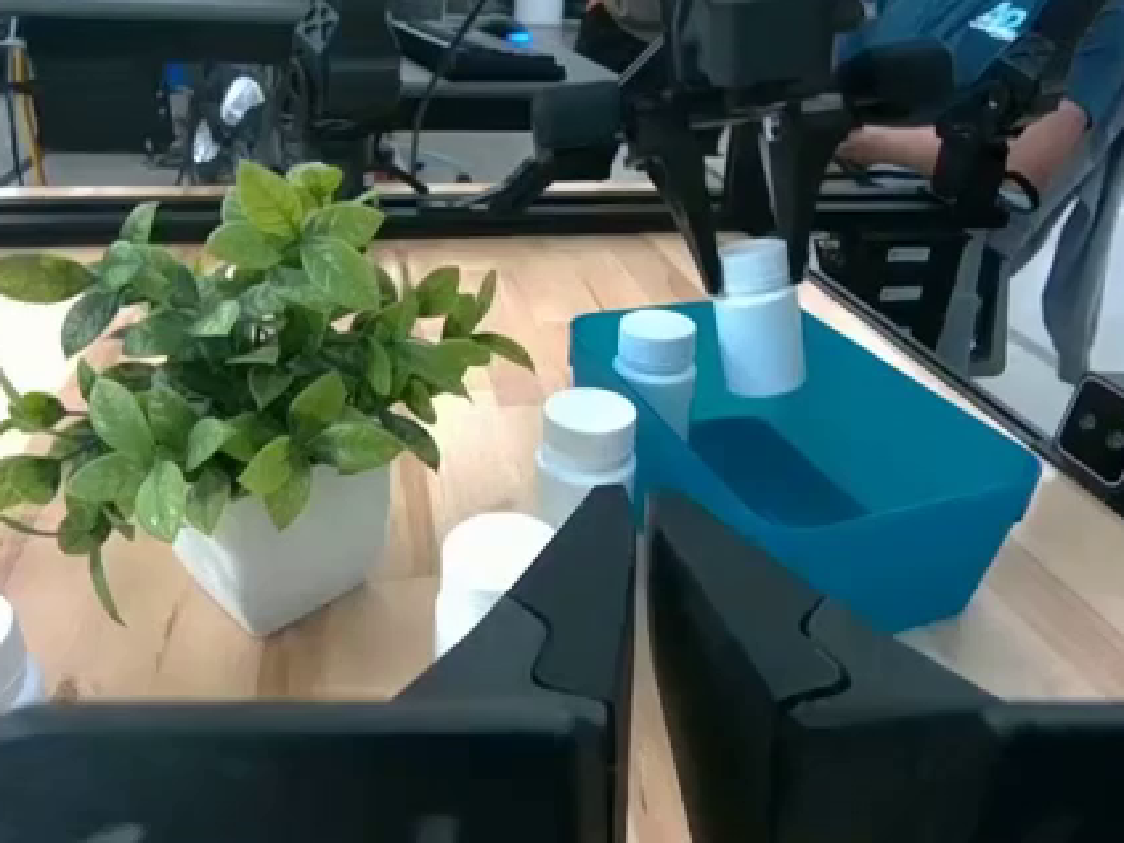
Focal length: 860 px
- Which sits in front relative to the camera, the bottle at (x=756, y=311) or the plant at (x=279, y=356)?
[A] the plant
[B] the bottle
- [A]
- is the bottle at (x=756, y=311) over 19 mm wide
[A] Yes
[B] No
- [A]
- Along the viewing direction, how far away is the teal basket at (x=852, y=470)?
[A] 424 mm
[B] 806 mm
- [A]
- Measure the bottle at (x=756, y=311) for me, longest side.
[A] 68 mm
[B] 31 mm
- [A]
